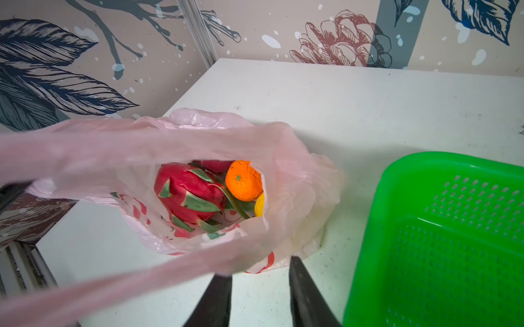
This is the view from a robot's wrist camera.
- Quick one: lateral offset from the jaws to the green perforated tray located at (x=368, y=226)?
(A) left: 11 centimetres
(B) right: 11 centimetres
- (B)
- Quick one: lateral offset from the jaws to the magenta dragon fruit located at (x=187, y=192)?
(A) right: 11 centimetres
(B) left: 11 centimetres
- (B)
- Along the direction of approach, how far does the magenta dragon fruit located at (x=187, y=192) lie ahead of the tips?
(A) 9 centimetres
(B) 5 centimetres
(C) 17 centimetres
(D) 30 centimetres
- (C)
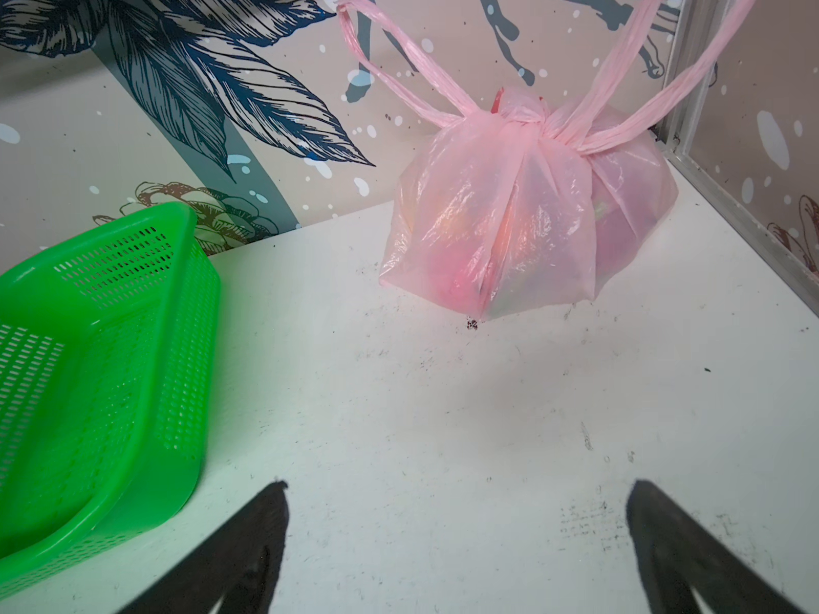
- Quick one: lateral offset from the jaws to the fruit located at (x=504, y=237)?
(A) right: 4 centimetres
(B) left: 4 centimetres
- (A)
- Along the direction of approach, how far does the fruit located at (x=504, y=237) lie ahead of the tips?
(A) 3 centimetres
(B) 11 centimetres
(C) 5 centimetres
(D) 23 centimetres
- (D)
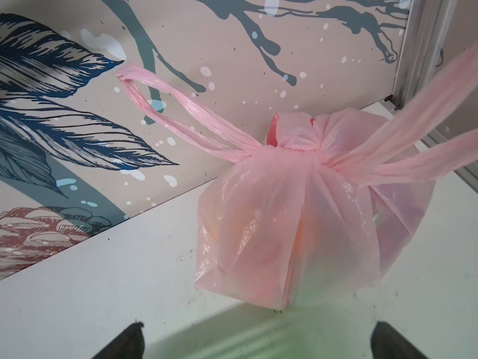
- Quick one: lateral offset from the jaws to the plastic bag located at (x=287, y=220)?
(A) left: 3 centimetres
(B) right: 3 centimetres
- (B)
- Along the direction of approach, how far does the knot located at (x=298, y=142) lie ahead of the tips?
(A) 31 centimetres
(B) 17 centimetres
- (B)
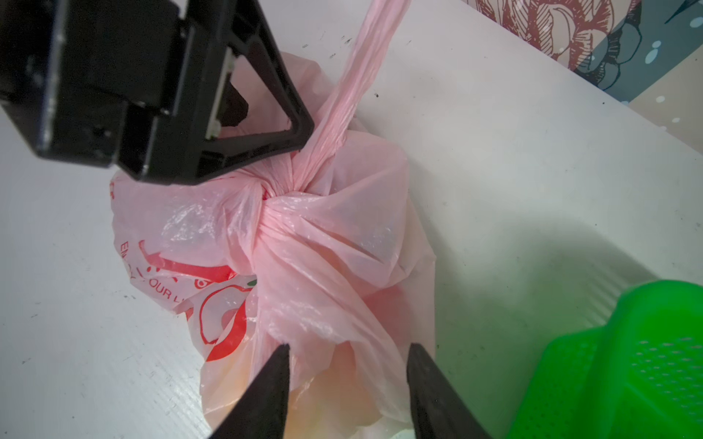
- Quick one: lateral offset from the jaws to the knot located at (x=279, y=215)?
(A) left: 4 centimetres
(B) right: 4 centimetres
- (A)
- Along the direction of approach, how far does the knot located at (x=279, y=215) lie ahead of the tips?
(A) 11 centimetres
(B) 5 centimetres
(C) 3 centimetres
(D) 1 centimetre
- (B)
